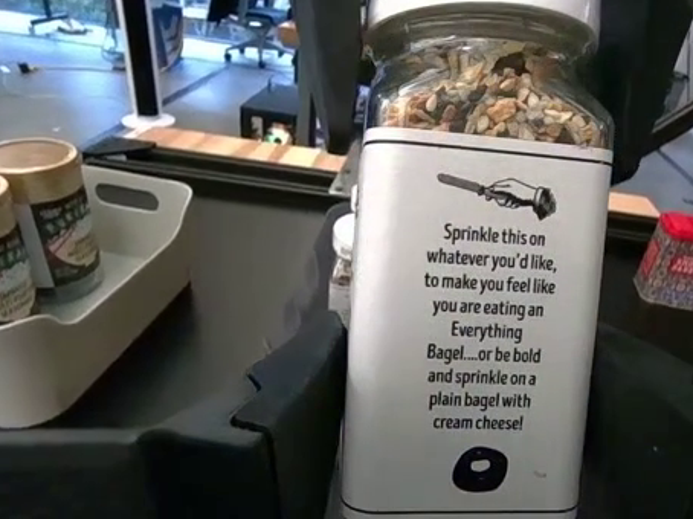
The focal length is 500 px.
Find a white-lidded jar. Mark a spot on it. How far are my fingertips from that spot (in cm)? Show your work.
Where the fingertips would meet: at (450, 335), depth: about 11.0 cm
White-lidded jar: at (38, 162), depth: about 33.0 cm
Ahead = object depth - fingertip depth = 33.0 - 11.0 = 22.0 cm
Right of the fingertips: about -25.7 cm
Down from the fingertips: about -7.7 cm
Straight-line distance = sqrt(ahead^2 + right^2 + down^2) = sqrt(22.0^2 + (-25.7)^2 + (-7.7)^2) = 34.7 cm
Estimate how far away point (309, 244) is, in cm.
50.5
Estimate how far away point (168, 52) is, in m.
3.54
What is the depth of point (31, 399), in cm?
27.1
